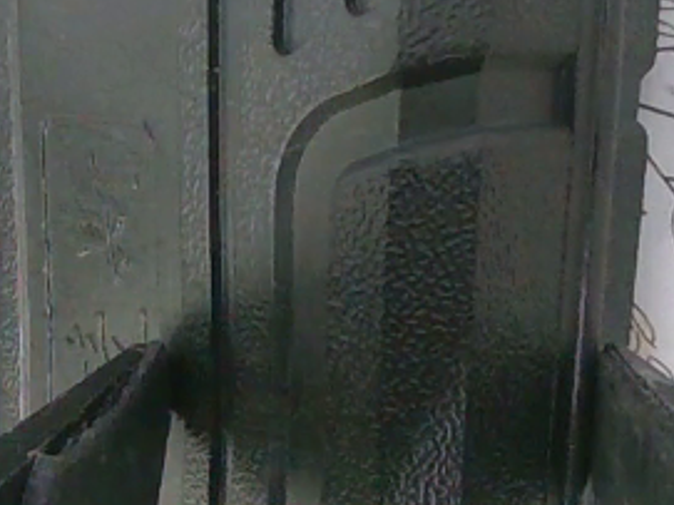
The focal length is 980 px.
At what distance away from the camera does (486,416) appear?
11.9 centimetres

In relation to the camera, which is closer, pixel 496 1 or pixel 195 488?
pixel 496 1

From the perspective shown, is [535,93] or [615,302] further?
[615,302]

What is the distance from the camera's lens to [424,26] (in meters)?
0.110

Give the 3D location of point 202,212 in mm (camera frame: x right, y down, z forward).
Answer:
(-19, -6, 138)

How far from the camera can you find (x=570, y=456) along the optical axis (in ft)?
0.435

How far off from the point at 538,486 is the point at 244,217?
0.175 ft

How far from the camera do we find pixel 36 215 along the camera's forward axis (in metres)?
0.166

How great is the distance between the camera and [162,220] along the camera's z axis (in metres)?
0.145

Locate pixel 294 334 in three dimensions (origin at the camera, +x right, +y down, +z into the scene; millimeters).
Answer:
(-5, 11, 128)

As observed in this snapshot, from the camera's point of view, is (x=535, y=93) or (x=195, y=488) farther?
(x=195, y=488)

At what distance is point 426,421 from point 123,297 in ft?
0.194

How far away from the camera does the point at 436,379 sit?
0.116 meters

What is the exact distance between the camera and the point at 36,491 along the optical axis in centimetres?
9.2

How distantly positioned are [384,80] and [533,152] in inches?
0.82

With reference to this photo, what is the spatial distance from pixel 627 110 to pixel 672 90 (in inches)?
1.06

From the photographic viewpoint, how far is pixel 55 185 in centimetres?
16.1

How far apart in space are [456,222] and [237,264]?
35mm

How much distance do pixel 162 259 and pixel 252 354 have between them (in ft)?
0.074

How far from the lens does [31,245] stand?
16.7cm

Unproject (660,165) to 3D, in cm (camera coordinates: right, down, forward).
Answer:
(5.3, -1.4, 15.8)
